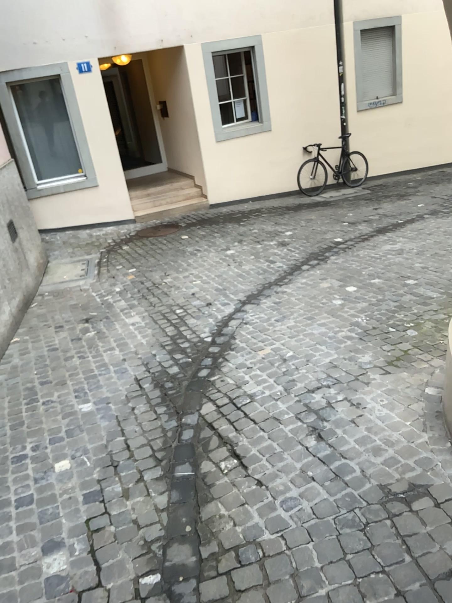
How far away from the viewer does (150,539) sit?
2.13m

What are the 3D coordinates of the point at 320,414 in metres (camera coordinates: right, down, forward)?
(0.52, 0.65, 2.75)

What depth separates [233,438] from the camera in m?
2.71

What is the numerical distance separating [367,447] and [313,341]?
131cm

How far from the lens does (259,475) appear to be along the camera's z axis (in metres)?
2.38

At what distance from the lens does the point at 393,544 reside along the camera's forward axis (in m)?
1.87

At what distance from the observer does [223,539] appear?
206 cm

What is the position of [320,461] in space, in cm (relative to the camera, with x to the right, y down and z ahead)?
(45, 79, 238)

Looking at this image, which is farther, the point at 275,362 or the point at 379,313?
the point at 379,313

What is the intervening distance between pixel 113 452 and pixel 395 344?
6.59ft

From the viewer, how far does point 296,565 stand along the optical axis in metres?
1.86

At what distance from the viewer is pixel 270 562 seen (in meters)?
1.90

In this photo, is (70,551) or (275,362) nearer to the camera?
(70,551)

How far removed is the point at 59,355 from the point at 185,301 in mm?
1340

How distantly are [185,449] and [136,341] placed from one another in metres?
1.60

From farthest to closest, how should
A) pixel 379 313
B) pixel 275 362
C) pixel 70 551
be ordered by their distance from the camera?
pixel 379 313 > pixel 275 362 > pixel 70 551

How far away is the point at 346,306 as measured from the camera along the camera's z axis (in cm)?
429

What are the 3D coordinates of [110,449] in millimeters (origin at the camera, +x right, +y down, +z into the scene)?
(-629, 853, 2785)

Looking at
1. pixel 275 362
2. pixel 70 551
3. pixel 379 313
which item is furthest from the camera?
pixel 379 313

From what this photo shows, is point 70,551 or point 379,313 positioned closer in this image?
point 70,551

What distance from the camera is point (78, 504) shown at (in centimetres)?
239

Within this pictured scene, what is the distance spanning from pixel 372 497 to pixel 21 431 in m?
2.09

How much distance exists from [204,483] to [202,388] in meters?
0.92
